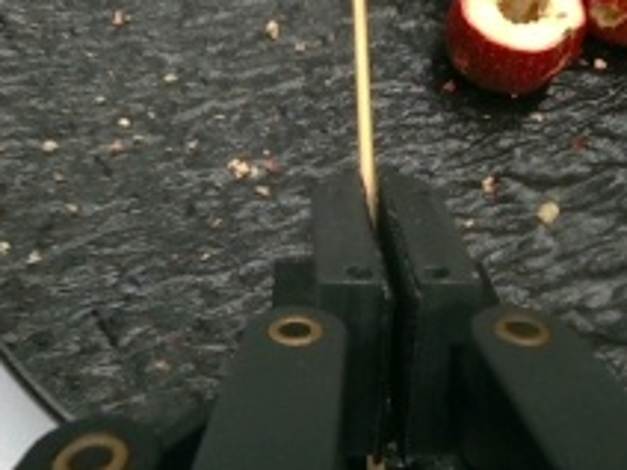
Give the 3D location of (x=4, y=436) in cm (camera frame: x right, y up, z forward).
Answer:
(-5.6, -3.6, 11.8)

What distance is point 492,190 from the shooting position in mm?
134

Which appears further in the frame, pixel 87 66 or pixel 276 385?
pixel 87 66

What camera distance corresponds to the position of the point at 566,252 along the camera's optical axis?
0.421ft

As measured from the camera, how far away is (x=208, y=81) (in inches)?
5.41

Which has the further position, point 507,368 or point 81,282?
point 81,282

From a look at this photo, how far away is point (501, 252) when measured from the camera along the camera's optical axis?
0.13m

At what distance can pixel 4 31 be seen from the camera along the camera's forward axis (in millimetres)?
128

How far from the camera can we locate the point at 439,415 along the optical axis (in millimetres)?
81

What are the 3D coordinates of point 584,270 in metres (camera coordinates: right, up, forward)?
(0.053, -0.007, 0.127)

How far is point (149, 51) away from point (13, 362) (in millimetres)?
71

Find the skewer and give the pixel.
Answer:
[359, 16]

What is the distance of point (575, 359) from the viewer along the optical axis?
0.07 m

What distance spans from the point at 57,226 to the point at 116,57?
4.2cm

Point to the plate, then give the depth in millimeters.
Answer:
[125,134], 128 millimeters

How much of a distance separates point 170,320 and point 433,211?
4.9 centimetres

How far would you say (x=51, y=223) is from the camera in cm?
11.4

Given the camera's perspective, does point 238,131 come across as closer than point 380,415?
No

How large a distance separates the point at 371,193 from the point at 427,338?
0.117ft
